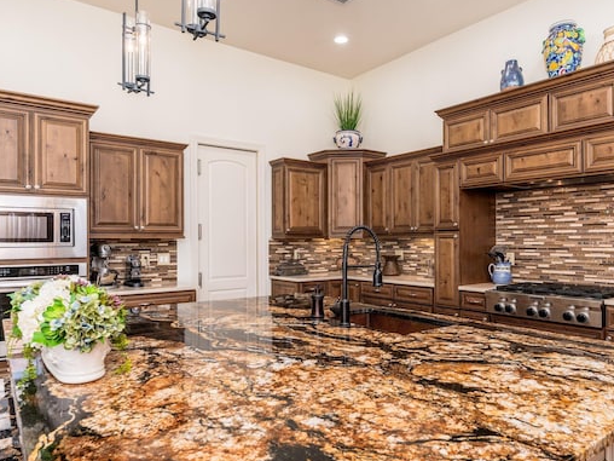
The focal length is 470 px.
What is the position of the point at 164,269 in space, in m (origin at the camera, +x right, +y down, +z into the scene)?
(-1.41, 0.39, 4.76)

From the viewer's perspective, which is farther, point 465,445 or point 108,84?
point 108,84

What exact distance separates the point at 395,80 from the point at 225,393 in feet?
16.5

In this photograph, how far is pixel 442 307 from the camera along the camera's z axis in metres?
4.22

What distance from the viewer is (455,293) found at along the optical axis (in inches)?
161

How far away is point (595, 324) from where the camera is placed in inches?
119

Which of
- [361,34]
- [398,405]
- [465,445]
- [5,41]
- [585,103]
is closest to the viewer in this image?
[465,445]

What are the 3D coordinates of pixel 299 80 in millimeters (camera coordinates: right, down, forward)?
(-92, -1856, 5810)

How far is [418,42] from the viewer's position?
5.06 meters

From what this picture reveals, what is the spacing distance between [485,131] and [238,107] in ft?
9.07

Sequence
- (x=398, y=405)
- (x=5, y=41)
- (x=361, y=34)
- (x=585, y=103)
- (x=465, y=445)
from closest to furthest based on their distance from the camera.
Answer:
(x=465, y=445)
(x=398, y=405)
(x=585, y=103)
(x=5, y=41)
(x=361, y=34)

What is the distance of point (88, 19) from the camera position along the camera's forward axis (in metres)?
4.41

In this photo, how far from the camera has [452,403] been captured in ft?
3.58

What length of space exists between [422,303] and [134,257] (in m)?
2.77

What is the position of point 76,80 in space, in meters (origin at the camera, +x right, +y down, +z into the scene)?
(-2.07, -1.35, 4.35)

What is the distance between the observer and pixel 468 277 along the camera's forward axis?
4.15 metres

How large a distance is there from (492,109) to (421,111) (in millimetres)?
1459

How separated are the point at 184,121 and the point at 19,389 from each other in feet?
12.9

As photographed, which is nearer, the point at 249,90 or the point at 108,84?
the point at 108,84

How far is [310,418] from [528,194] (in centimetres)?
376

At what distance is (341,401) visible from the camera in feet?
3.68

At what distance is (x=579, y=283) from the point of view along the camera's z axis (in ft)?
12.2

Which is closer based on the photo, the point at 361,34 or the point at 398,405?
the point at 398,405
